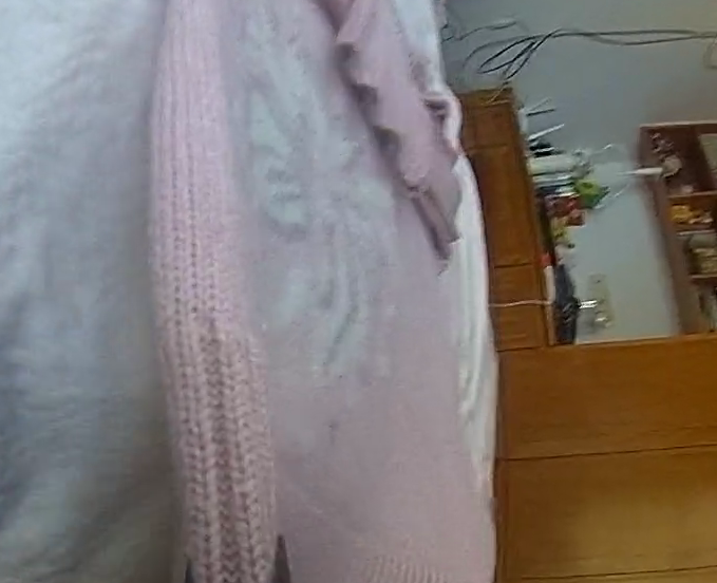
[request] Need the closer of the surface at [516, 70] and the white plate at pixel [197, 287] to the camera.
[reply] This image doesn't seem to have a white plate in it.
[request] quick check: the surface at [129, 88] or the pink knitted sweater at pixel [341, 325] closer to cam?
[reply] The surface at [129, 88]
